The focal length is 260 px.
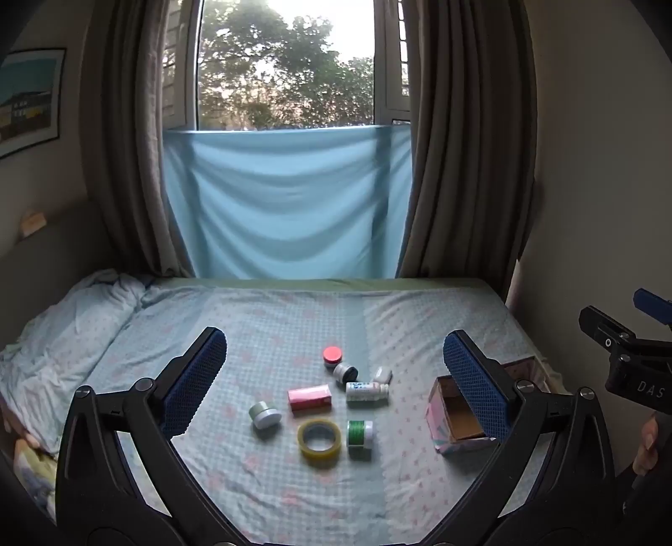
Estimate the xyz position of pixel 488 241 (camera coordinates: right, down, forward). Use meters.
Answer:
(0.694, -0.070, 1.038)

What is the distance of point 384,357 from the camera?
0.71 meters

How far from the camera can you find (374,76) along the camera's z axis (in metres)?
0.93

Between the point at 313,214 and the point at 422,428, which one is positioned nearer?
the point at 422,428

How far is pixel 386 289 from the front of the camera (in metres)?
0.99

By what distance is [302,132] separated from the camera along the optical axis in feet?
3.37

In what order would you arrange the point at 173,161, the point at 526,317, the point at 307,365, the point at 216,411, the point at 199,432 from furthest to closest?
1. the point at 173,161
2. the point at 526,317
3. the point at 307,365
4. the point at 216,411
5. the point at 199,432

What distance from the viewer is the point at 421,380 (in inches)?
24.61

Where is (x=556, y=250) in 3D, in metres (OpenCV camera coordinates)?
(0.855, -0.022, 0.739)

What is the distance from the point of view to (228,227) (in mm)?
1207

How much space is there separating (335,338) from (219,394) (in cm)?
39.1

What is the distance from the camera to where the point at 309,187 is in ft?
3.71

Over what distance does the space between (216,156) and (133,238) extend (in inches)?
23.16

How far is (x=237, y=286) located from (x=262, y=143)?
2.073ft

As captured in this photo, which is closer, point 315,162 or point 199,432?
point 199,432

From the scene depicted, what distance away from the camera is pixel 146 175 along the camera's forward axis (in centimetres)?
82.1

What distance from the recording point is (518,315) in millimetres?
980

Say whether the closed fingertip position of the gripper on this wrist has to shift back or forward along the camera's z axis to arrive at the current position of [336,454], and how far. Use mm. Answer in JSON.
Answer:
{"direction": "forward", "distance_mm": 320}

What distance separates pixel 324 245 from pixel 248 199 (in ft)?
1.41

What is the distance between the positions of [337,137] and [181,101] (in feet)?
2.62

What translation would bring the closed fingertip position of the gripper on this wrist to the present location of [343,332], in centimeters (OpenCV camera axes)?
(2.2, 20.9, 67.3)

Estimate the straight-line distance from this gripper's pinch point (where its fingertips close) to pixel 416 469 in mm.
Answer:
535

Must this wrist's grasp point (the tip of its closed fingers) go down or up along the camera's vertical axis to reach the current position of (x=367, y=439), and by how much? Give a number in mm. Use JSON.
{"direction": "down", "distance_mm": 347}

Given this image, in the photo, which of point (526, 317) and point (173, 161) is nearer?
point (526, 317)

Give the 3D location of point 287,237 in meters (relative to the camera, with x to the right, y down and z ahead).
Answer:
(-0.241, -0.091, 1.233)

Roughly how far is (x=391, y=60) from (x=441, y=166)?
539 mm

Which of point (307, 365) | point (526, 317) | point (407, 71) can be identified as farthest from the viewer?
point (526, 317)
